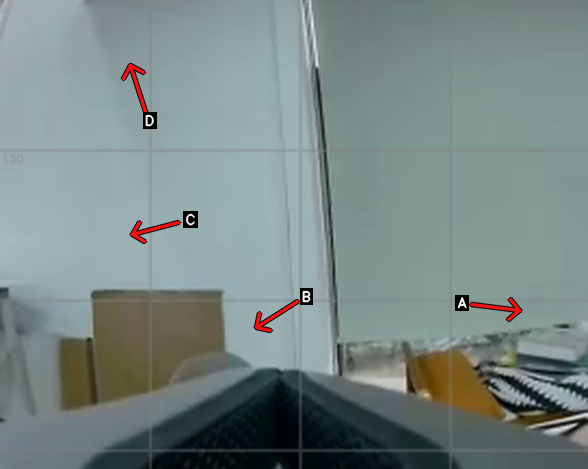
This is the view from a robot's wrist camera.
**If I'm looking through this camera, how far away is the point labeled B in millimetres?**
1146 millimeters

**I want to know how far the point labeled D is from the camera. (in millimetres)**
1335 millimeters

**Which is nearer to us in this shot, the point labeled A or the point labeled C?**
the point labeled A

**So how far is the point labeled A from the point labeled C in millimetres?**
1566 millimeters

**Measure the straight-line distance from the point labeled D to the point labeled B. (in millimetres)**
1322 millimeters

